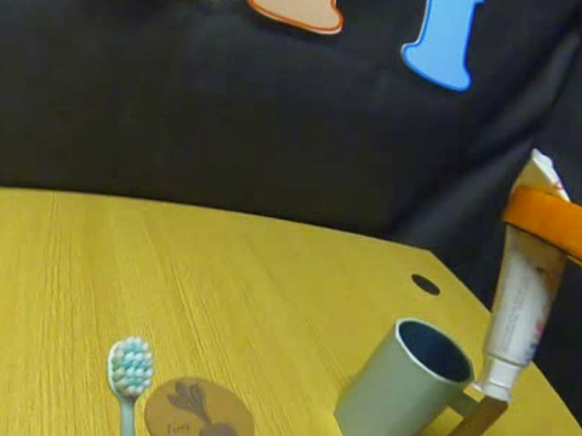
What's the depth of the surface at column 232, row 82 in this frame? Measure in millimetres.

About 573 mm

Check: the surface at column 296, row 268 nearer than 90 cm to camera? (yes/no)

Yes

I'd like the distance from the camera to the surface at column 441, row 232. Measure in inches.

About 36 in

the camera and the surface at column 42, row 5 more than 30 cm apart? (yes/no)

Yes

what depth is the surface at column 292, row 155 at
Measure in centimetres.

About 67 cm

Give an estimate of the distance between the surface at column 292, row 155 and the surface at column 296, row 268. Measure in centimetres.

About 20 cm

